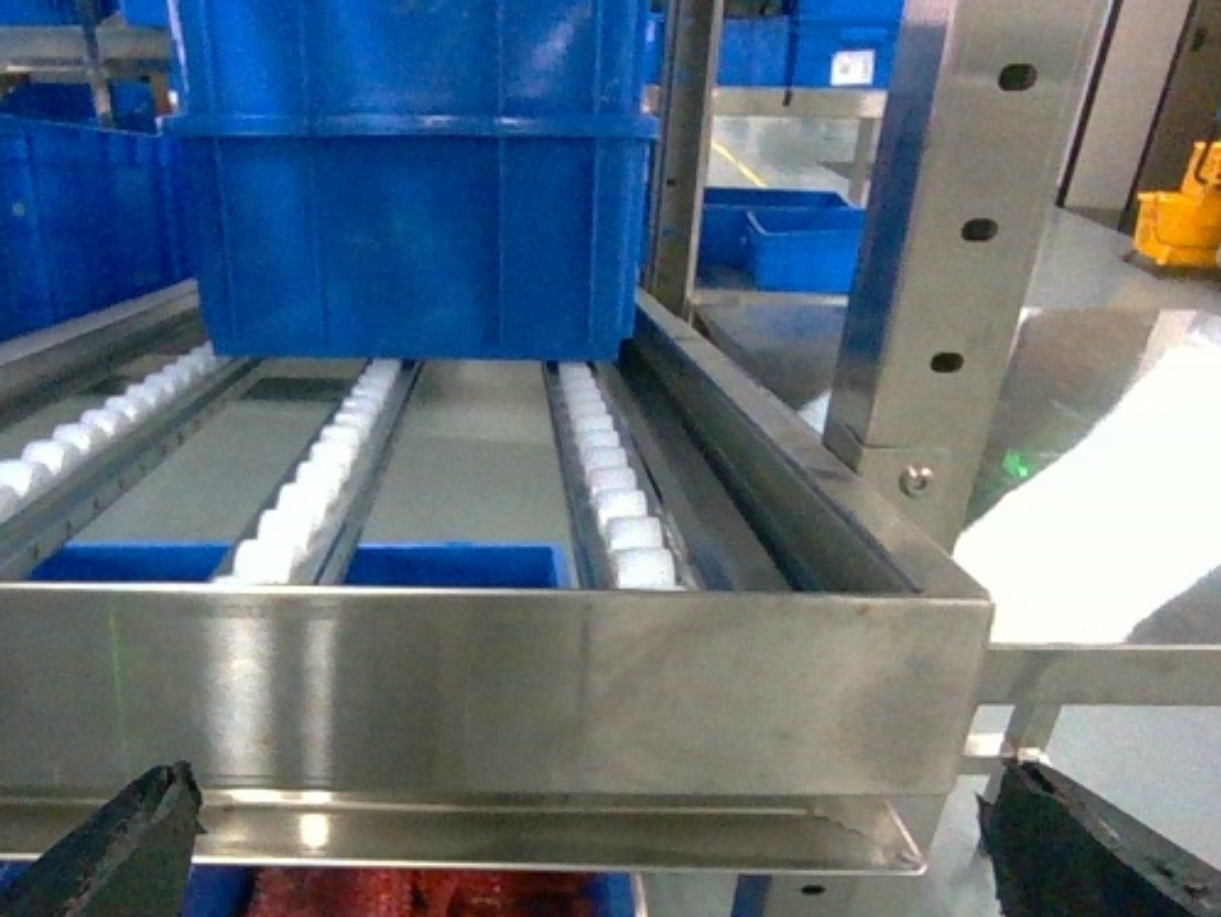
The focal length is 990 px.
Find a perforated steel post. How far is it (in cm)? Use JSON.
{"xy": [959, 207], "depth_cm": 34.3}
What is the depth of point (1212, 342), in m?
0.947
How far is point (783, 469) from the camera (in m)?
0.413
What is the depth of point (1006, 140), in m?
0.331
